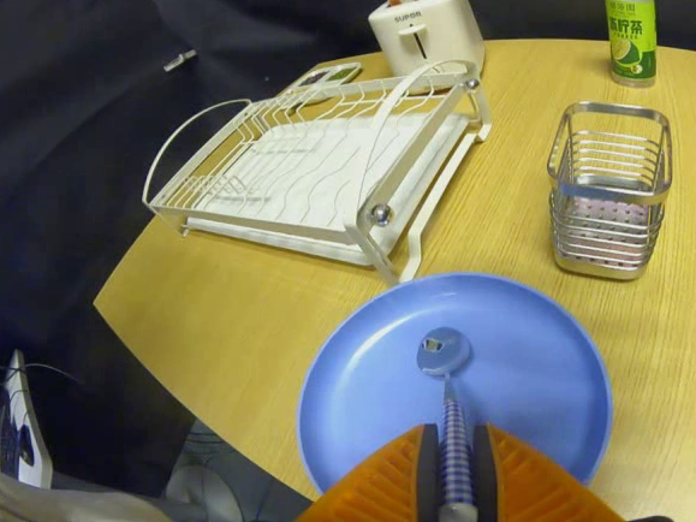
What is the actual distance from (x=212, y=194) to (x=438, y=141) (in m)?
0.354

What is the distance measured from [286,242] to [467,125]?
0.234m

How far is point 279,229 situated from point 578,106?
9.96 inches

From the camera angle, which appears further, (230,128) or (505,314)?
(230,128)

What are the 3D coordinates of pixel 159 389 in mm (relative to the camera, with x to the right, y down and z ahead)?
(-725, 501, 1255)

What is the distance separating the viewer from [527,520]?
2.66 inches

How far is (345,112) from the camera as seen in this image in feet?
1.804

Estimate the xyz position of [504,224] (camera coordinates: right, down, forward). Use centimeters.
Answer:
(12.6, -3.6, 30.3)

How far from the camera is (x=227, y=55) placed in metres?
0.947

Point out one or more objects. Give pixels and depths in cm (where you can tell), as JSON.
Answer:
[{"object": "spoon", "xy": [450, 395]}, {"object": "blue plate", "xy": [523, 371], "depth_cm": 21.2}, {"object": "small metal wire basket", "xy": [608, 187]}, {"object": "white toaster", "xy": [426, 28], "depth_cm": 40.8}, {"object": "green-labelled bottle", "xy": [630, 23], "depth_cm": 27.9}, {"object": "white wire dish rack", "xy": [317, 166]}]

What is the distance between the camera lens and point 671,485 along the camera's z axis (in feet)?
0.403

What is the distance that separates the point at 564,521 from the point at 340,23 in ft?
3.294

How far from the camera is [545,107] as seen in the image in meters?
0.387

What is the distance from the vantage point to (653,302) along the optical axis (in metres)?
0.197

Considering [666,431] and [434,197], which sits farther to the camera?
[434,197]

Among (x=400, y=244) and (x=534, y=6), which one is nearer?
(x=400, y=244)

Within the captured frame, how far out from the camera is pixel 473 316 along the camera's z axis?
254mm

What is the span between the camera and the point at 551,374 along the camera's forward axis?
0.199 m
